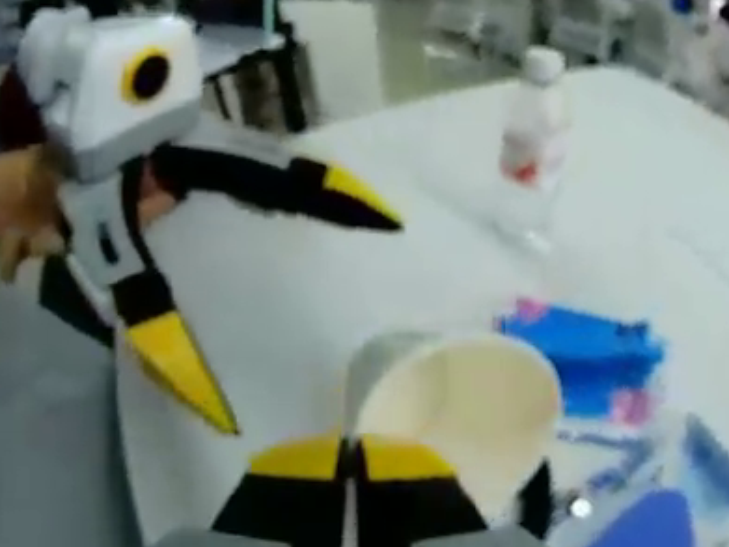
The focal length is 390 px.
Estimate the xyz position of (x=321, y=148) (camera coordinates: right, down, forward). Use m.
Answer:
(-0.059, -0.175, 0.534)

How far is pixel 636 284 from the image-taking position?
30.8cm

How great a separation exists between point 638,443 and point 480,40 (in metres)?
3.118

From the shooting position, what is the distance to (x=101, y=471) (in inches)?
8.72

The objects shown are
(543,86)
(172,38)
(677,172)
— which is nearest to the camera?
(172,38)

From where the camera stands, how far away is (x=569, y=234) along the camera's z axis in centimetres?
36.3

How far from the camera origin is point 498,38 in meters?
2.629

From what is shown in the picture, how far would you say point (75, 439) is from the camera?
21.8 centimetres

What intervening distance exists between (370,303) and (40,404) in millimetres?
278

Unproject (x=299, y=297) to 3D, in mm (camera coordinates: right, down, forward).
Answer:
(-56, 21, 338)

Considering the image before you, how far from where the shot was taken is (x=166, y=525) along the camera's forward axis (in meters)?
0.201

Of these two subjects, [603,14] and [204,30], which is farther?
[603,14]

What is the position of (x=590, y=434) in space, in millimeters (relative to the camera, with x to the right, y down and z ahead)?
(153, 109, 222)

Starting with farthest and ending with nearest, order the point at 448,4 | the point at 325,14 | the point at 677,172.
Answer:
1. the point at 448,4
2. the point at 325,14
3. the point at 677,172

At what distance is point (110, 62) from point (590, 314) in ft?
1.144

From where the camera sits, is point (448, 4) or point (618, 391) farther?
point (448, 4)

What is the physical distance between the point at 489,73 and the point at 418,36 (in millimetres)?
939

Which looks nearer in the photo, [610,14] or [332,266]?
[332,266]

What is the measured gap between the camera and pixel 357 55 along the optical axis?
1.802 metres

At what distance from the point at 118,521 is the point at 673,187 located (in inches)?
27.34

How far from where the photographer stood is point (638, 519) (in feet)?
0.537

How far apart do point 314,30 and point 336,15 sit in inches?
5.53

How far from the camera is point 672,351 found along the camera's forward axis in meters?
0.253
